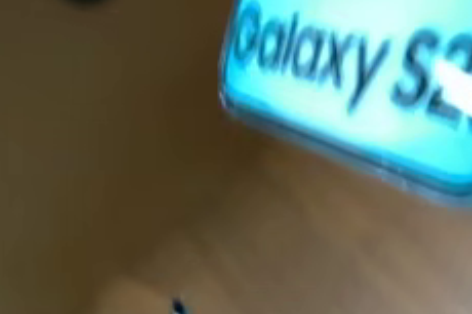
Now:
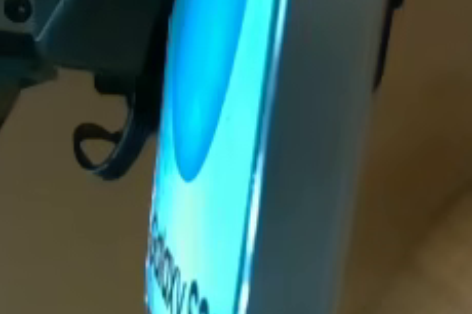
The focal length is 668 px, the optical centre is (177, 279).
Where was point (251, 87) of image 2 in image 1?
moved
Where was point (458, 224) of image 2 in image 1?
hidden
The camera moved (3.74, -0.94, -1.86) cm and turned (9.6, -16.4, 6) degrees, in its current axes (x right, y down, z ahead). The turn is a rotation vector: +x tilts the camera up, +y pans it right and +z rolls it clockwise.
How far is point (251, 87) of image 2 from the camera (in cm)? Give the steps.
In image 1: it moved, so can't triangulate
Depth by eye ≈ 4.6 cm
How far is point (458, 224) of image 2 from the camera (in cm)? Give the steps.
In image 1: hidden, so can't triangulate
Depth by eye ≈ 74.1 cm
